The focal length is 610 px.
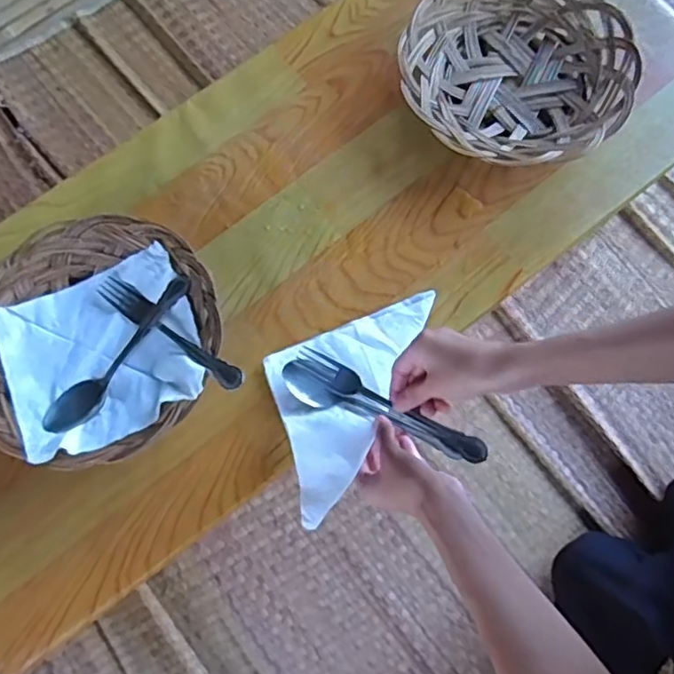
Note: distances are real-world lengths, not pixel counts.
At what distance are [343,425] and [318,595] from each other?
1.235ft

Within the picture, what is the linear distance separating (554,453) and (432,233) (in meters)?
0.409

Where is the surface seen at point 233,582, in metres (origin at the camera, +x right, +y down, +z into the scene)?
(-0.138, 0.329, 0.844)

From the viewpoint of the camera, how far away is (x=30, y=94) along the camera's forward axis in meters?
1.053

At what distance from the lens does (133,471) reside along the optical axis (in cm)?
59.2

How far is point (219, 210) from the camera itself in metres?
0.641

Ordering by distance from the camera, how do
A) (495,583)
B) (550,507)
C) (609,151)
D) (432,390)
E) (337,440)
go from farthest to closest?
(550,507) → (609,151) → (337,440) → (432,390) → (495,583)

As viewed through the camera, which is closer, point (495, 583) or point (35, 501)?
point (495, 583)

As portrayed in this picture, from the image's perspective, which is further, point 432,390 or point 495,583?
point 432,390

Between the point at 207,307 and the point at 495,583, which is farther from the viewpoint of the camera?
the point at 207,307

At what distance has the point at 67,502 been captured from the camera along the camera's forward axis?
58.9cm

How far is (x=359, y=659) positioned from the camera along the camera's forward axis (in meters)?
0.812

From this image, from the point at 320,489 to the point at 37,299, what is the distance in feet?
1.091

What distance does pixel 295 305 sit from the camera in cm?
60.8

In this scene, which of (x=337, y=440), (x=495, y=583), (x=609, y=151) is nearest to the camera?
(x=495, y=583)

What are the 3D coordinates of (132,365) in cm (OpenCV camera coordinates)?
(-19.4, 2.6, 59.8)

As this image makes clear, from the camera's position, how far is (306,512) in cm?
55.3

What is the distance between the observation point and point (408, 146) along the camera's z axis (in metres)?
0.633

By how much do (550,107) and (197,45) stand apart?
0.681 metres

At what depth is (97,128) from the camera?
103.6 centimetres

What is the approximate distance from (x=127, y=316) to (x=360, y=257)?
237 mm

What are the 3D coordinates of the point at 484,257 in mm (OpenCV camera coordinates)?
(148, -81, 602)

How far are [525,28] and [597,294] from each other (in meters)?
0.408
